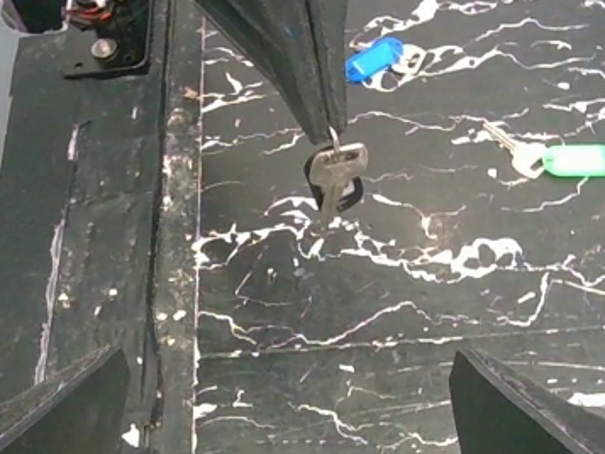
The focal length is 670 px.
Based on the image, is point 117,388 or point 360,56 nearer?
point 117,388

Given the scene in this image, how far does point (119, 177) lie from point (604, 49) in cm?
35.8

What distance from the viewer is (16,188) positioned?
478mm

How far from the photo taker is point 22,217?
46.3cm

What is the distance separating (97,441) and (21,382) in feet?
1.012

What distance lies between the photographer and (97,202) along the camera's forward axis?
46.7cm

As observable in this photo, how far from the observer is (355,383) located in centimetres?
37.7

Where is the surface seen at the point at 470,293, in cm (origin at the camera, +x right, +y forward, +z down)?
(10.0, 39.8, 4.0)

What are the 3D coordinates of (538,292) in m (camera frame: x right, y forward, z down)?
(0.140, 0.394, 0.039)

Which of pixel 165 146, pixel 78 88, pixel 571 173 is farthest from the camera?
pixel 78 88

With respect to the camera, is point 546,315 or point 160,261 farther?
point 160,261

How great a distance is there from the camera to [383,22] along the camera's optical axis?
0.523 metres

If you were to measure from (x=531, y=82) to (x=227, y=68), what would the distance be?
0.222 m

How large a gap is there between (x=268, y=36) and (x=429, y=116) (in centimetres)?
25.3

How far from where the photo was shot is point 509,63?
487 mm

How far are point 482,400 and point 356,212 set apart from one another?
0.314 metres

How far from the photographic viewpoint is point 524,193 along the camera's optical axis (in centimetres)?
43.0

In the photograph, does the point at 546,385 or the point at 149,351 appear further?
the point at 149,351

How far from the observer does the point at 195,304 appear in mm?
415

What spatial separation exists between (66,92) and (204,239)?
184 mm

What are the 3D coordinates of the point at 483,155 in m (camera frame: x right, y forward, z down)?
(0.121, 0.449, -0.047)

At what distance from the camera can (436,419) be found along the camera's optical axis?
361 mm

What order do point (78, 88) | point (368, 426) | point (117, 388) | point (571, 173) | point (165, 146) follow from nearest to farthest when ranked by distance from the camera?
point (117, 388)
point (368, 426)
point (571, 173)
point (165, 146)
point (78, 88)
